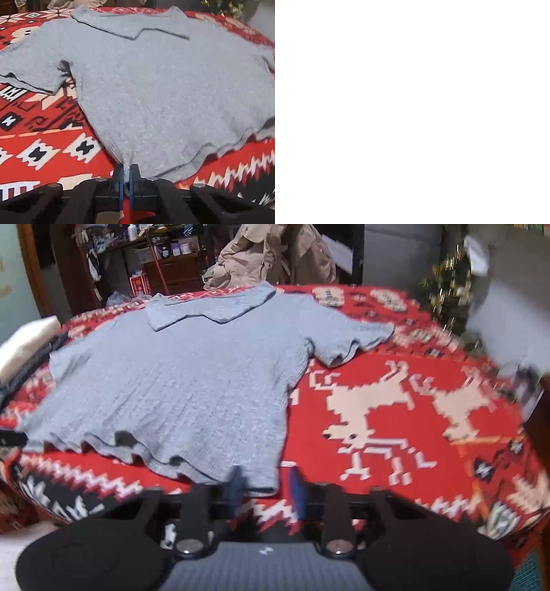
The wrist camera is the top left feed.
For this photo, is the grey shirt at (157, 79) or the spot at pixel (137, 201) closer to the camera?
The spot at pixel (137, 201).
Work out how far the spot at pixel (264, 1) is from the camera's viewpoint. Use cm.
117.2cm.
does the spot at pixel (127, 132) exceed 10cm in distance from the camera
Yep.
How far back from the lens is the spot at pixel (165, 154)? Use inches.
7.6in.
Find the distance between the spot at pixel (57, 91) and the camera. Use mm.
244mm.
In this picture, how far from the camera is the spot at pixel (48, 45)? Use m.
0.321m.
